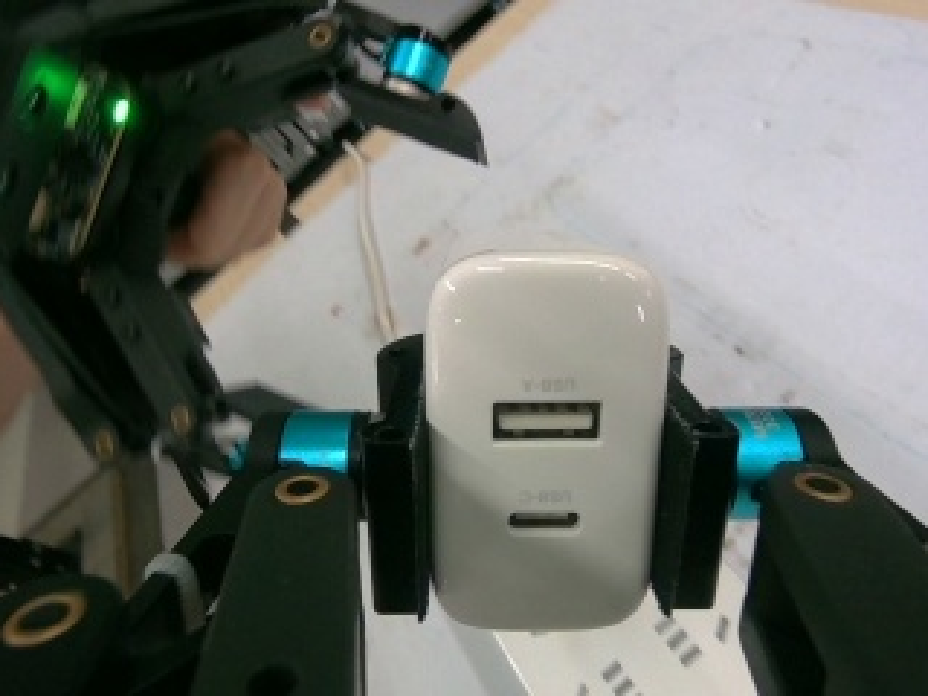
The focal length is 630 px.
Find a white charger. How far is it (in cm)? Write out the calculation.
Location: (546, 337)
Opposite edges: (548, 253), (548, 627)
Apparent span = 627 - 253 = 374 px
Actual span ≈ 5.2 cm
Distance from the camera = focal length * actual span / apparent span = 630 * 5.2 / 374 = 8.8 cm
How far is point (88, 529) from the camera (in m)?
1.515
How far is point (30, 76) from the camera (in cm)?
14.8
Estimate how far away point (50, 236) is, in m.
0.159
